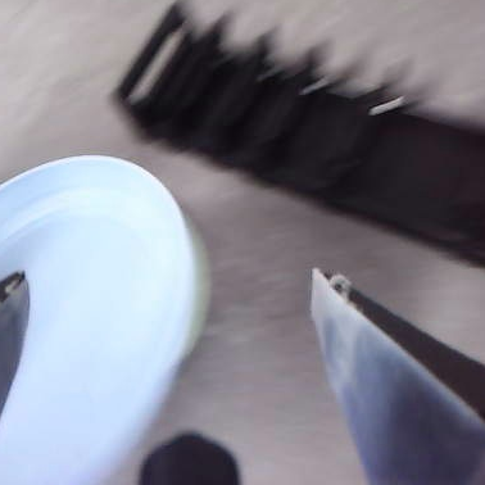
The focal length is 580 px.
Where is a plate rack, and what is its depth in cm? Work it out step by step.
Location: (340, 153)
Opposite edges: (340, 212), (389, 85)
Apparent span = sqrt((389 - 340)**2 + (212 - 85)**2) = 136 px
True span ~ 12.2 cm
Distance = focal length * true span / apparent span = 580 * 12.2 / 136 = 52.0 cm
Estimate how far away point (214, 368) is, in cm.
46.4
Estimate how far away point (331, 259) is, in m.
0.479
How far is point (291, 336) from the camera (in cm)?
46.1
